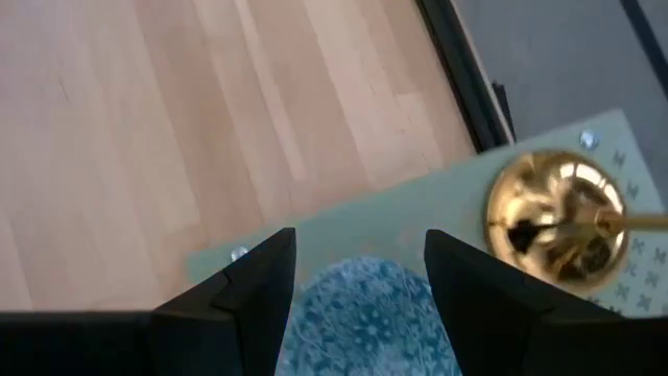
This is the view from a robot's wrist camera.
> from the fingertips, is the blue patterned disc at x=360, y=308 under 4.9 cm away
yes
